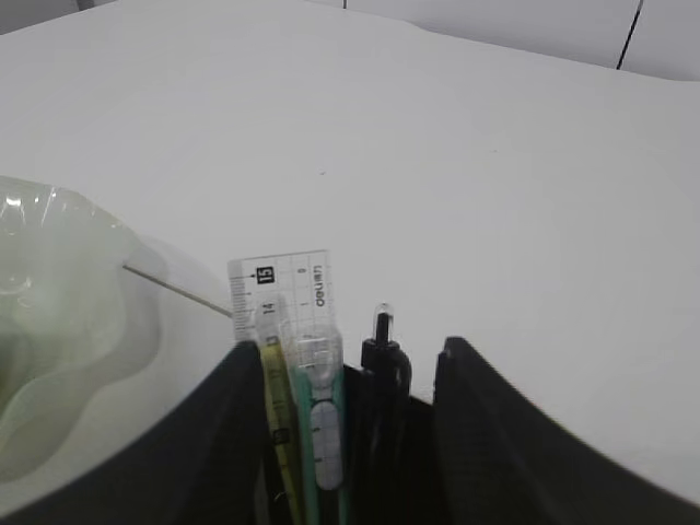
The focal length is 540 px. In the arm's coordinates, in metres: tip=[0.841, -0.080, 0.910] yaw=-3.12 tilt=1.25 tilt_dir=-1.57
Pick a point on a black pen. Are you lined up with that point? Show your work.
Black pen: pixel (384, 368)
Spot straight below the gripper: (335, 484)
Gap right in the picture ≈ 0.013 m
Gap up in the picture ≈ 0.023 m
Picture right, in the arm's axes = (cos(yaw), sin(yaw)) = (cos(-3.12), sin(-3.12)) = (-1.000, -0.022)
Picture up, in the arm's axes = (-sin(yaw), cos(yaw)) = (0.022, -1.000)
Move = gap right × picture right + gap up × picture up = 0.013 × (-1.000, -0.022) + 0.023 × (0.022, -1.000) = (-0.012, -0.023) m
Goal = tip + move = (0.841, -0.080) + (-0.012, -0.023) = (0.829, -0.103) m
Length of the move = √((-0.012)² + (-0.023)²) = 0.026 m
Lined up (within 0.02 m)? 0.026 ≥ 0.02, so no
